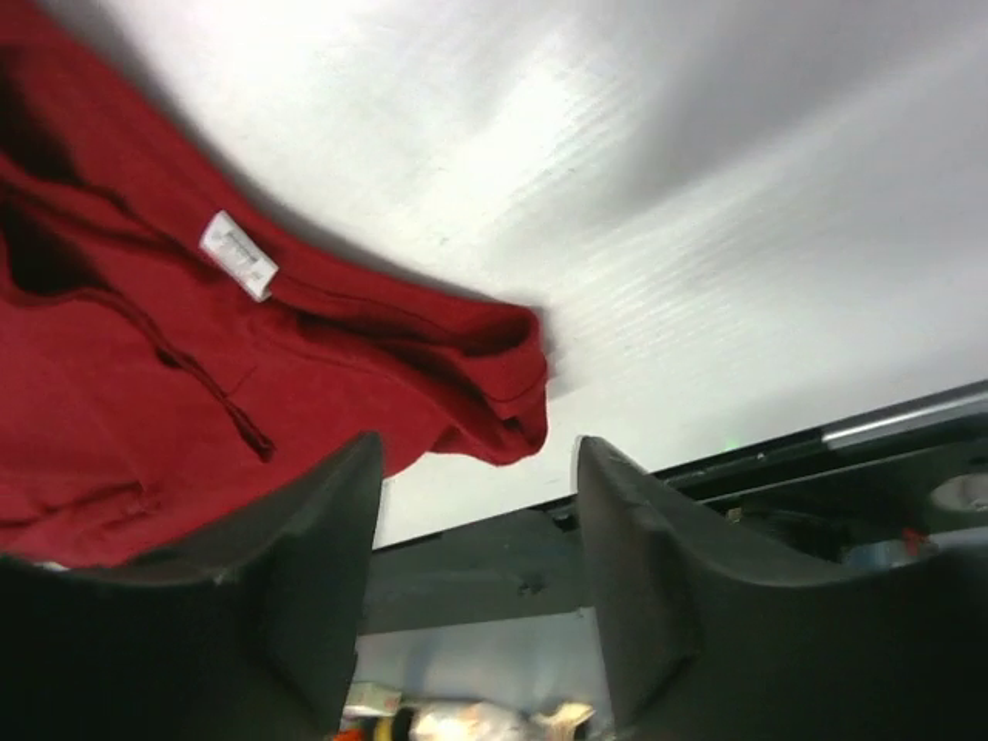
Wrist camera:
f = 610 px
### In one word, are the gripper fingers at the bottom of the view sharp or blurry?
Blurry

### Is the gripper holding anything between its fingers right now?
No, the fingers are apart with nothing held between them.

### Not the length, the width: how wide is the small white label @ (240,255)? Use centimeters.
Somewhere near 1.3 centimeters.

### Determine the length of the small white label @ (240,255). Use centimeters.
Somewhere around 2.4 centimeters.

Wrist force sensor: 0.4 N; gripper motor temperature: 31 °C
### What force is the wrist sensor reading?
The wrist force sensor reads 0.4 N.

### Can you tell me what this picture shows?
A crumpled piece of red fabric with a small white tag lies on a pale surface, with two dark gripper fingers in the foreground and some blurry clutter beyond the surface's edge.

